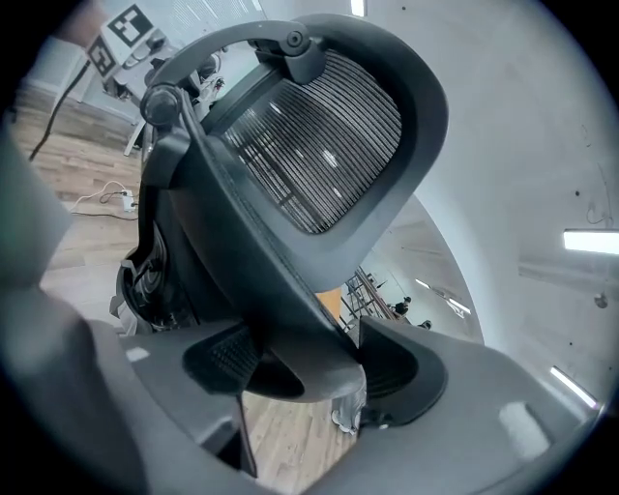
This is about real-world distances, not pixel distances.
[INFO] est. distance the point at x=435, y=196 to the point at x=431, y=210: 0.18 meters.
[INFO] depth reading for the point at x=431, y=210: 1.48 meters.
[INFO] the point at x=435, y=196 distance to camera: 1.44 meters.
